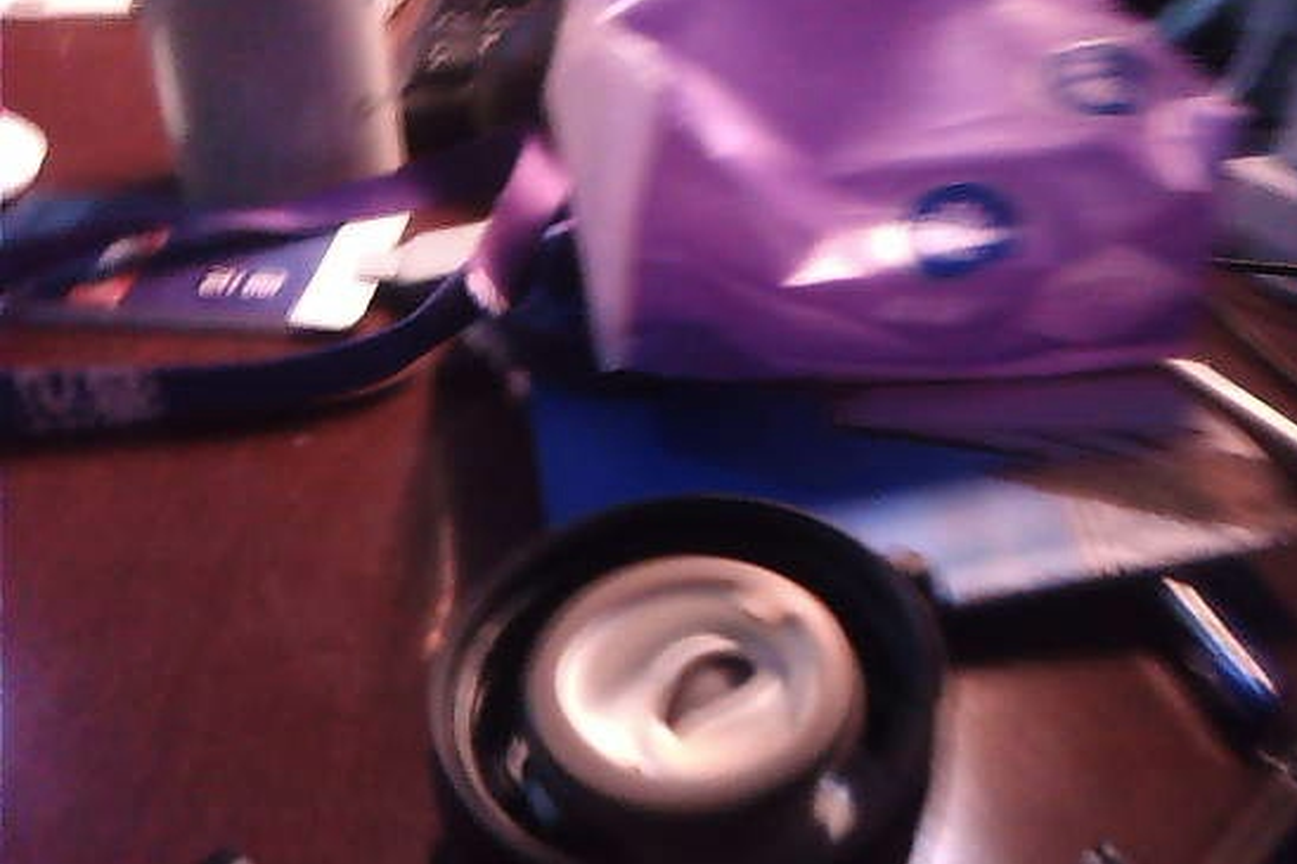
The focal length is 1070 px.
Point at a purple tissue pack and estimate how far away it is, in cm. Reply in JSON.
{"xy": [860, 162], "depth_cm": 21.9}
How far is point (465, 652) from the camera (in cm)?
13.3
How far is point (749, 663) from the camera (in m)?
0.138
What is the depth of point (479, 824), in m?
0.116
